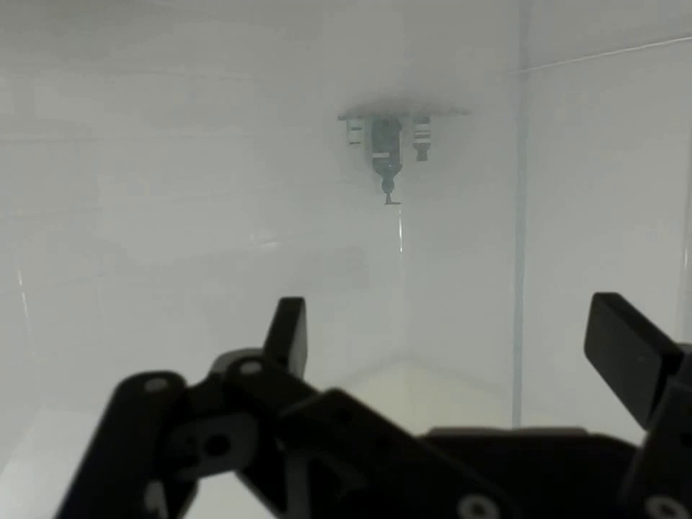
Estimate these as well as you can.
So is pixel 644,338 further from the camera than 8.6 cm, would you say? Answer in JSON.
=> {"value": true}
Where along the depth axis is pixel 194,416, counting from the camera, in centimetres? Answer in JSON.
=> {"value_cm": 11.0}
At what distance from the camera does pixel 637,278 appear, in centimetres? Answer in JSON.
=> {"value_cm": 101.2}
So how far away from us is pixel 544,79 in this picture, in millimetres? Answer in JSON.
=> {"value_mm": 1026}
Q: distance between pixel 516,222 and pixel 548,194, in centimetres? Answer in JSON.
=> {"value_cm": 8.8}
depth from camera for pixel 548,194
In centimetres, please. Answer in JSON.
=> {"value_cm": 107.3}
